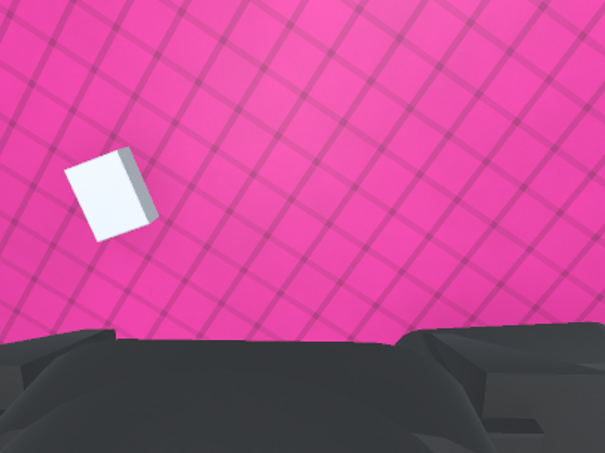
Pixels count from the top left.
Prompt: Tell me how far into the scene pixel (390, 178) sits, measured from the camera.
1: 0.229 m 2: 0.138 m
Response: 1

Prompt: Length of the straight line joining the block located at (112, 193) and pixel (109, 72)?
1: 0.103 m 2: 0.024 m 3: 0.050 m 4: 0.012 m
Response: 3

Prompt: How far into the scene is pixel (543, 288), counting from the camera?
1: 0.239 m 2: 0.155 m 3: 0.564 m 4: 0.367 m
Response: 1

